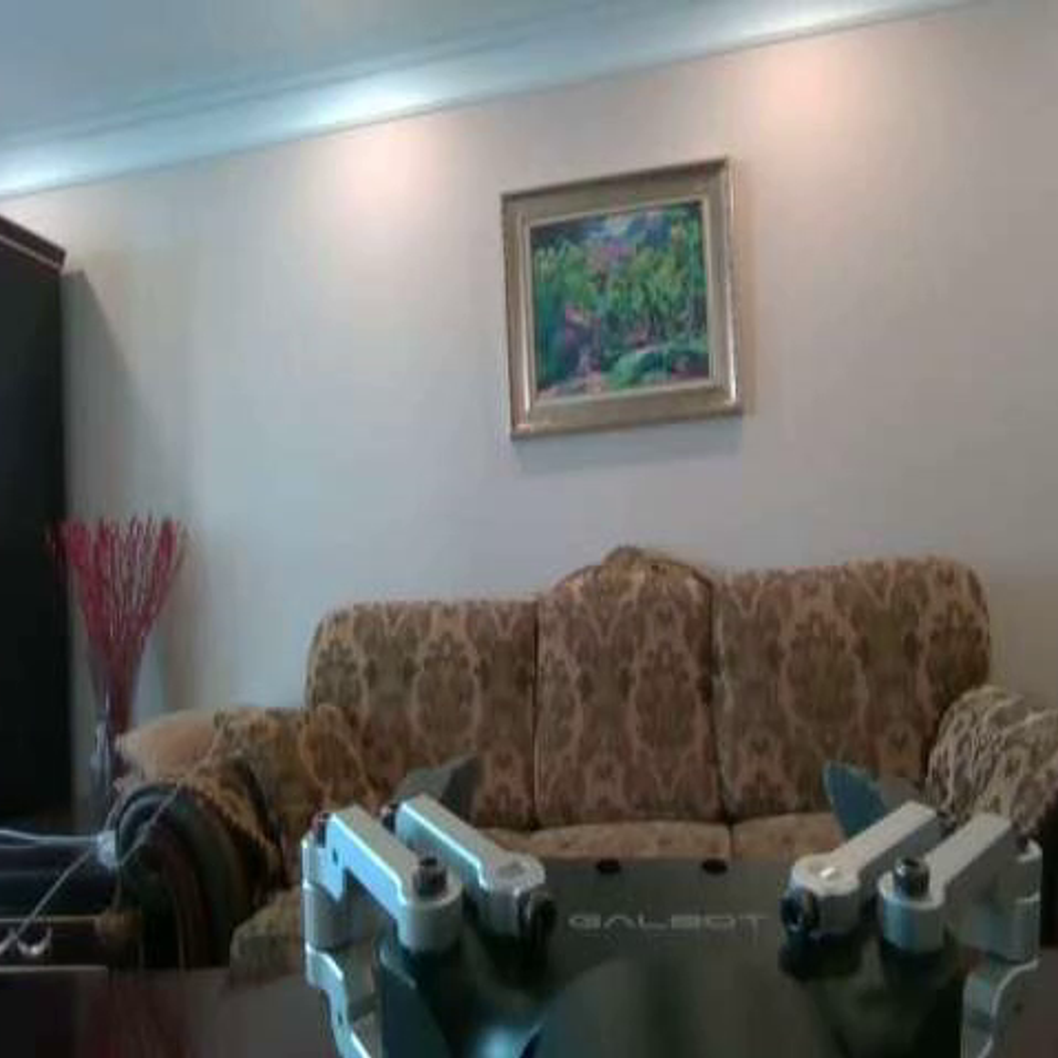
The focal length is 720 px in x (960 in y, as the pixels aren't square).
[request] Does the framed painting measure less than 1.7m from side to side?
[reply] Yes.
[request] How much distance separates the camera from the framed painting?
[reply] Around 2.44m.
